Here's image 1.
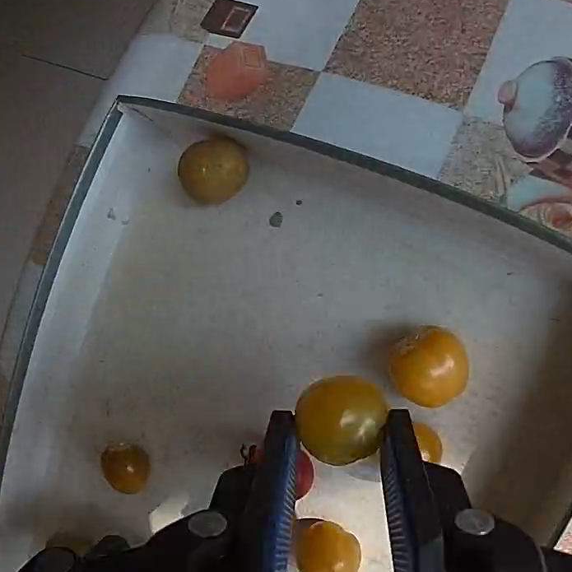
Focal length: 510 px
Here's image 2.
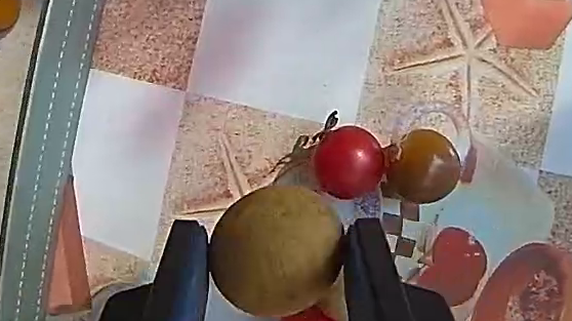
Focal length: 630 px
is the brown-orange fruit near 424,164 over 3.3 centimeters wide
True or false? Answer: false
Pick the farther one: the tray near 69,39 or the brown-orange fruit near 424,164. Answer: the tray
